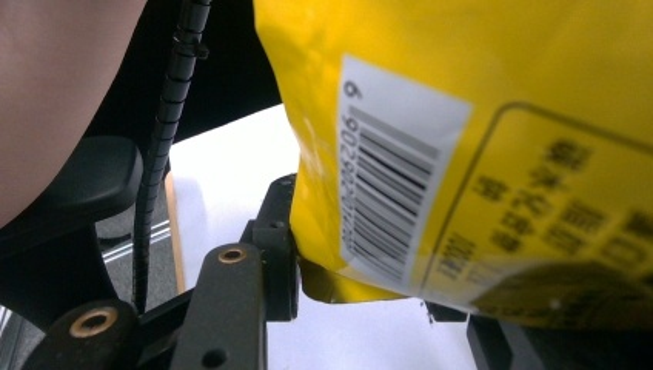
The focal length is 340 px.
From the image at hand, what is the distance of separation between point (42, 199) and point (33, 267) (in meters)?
0.07

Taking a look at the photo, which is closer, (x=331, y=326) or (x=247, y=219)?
(x=331, y=326)

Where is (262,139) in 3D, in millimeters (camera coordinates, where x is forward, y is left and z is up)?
(337, 64, 45)

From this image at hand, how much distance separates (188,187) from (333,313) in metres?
0.18

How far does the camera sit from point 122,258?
3.589 feet

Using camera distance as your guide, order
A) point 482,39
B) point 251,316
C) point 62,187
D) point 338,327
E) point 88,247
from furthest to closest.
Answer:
point 88,247 → point 62,187 → point 338,327 → point 251,316 → point 482,39

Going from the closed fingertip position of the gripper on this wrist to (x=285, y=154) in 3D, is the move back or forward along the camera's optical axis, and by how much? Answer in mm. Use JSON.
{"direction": "forward", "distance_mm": 202}

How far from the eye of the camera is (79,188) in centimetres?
22.7

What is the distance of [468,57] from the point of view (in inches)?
1.47

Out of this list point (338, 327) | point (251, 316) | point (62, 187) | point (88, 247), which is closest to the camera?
point (251, 316)

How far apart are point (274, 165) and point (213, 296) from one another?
249 millimetres

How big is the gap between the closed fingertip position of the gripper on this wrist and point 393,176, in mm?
63

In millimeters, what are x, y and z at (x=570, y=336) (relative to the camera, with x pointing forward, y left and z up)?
(55, -40, -25)

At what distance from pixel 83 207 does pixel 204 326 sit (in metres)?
0.22

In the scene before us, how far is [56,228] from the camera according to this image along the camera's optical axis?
0.716 ft

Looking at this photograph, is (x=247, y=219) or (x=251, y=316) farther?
(x=247, y=219)

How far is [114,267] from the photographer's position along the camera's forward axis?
107.3cm

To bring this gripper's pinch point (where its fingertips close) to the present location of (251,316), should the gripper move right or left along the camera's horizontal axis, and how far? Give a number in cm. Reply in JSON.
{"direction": "left", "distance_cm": 2.2}

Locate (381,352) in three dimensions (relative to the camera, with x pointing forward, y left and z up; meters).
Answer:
(0.183, -0.030, -0.092)

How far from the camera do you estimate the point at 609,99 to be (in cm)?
3.4

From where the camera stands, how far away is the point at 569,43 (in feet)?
0.11

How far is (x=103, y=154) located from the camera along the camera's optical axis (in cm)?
25.3

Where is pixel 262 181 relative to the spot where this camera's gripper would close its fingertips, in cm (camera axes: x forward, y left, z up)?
(18.2, 6.4, 1.0)

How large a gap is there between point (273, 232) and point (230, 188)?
22.5cm

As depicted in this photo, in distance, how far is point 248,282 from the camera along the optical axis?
6.6 cm

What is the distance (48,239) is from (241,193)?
13.4 cm
